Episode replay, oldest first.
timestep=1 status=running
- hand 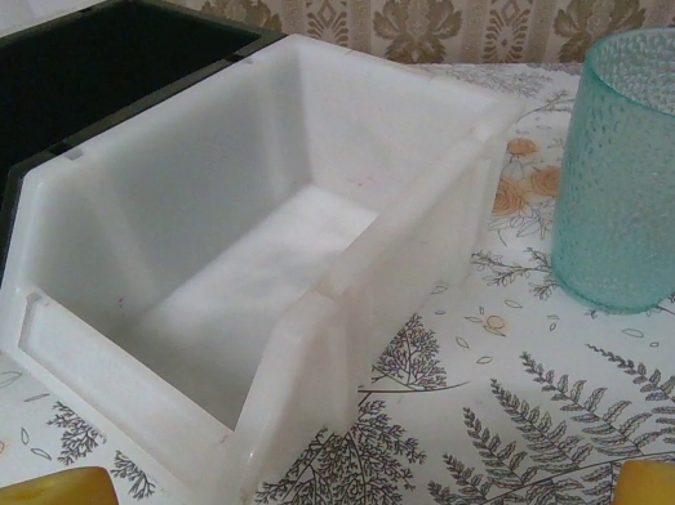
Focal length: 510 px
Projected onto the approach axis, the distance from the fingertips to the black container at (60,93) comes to 22.3 cm.
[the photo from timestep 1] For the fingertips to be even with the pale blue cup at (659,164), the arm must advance 9.4 cm.
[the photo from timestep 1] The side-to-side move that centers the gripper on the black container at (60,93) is 16.2 cm left.
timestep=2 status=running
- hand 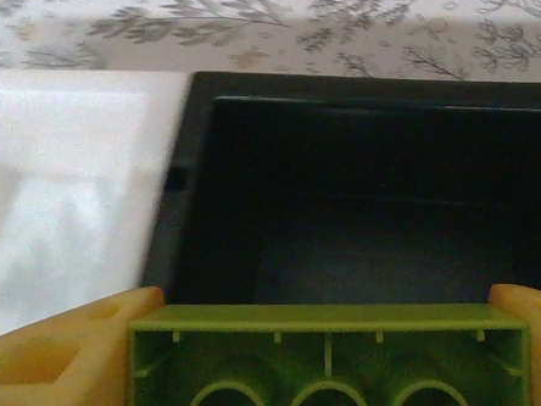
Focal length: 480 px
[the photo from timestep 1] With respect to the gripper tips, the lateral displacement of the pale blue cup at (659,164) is 9.6 cm right.
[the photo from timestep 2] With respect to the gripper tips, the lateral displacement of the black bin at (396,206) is 3.0 cm right.
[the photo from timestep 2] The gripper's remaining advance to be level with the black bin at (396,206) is 9.2 cm.
